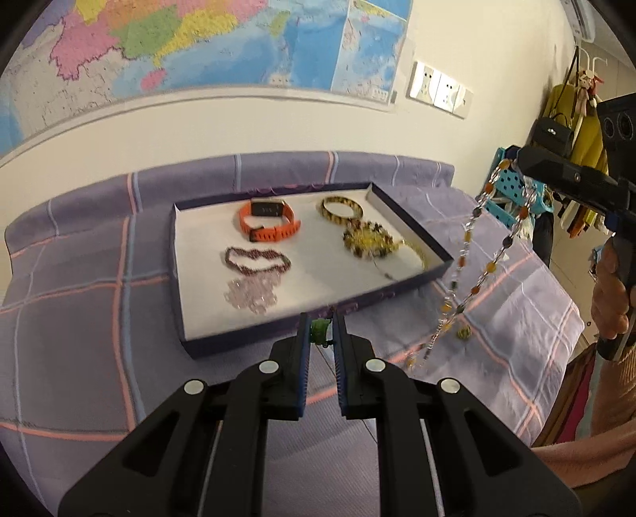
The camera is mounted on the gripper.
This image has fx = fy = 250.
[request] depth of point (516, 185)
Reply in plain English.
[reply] The picture puts point (516, 185) at a depth of 669 mm.
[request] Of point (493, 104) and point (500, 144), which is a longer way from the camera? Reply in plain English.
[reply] Of point (493, 104) and point (500, 144), the one sitting further away is point (500, 144).
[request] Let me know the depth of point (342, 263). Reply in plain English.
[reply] From the lens, point (342, 263) is about 271 mm away.
